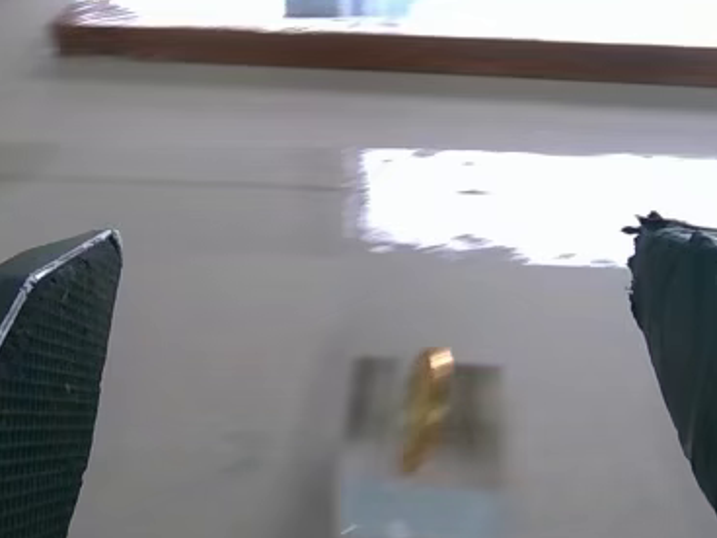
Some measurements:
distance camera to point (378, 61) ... 29.6 cm
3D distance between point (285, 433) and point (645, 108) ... 19.3 cm
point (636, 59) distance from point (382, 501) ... 19.6 cm
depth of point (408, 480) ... 16.1 cm
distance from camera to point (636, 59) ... 27.8 cm
